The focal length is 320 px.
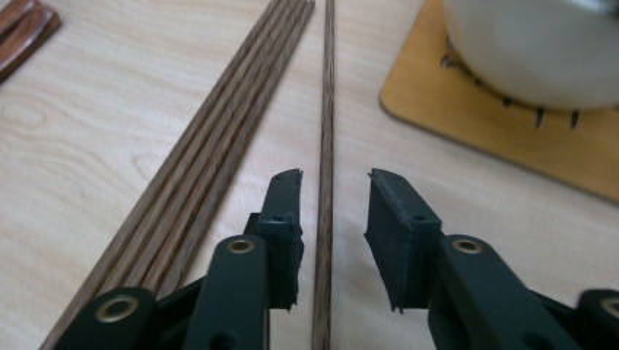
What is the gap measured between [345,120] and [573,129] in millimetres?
105

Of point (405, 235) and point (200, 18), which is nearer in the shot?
point (405, 235)

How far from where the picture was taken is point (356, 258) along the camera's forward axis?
0.13 m

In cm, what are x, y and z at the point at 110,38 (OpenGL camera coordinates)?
(-11.2, 7.7, -17.7)

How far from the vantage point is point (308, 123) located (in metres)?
0.15

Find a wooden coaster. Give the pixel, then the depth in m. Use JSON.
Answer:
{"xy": [469, 139], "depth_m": 0.145}

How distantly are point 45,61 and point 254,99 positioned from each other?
119 mm

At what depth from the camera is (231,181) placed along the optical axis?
14.1 centimetres

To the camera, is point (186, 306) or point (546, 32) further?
point (546, 32)

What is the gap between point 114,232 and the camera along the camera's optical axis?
0.13 m

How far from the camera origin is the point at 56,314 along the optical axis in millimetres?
119

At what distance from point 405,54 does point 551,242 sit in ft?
0.36

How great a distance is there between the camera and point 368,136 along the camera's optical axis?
150 mm

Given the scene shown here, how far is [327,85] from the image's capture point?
0.16m

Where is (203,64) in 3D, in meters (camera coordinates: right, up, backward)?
(-0.056, 0.059, -0.169)

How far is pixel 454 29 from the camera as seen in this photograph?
0.14 meters

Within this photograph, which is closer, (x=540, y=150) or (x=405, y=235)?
(x=405, y=235)

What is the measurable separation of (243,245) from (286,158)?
0.08 meters

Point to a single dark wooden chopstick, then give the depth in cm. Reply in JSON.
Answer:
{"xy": [326, 110], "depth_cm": 15.6}
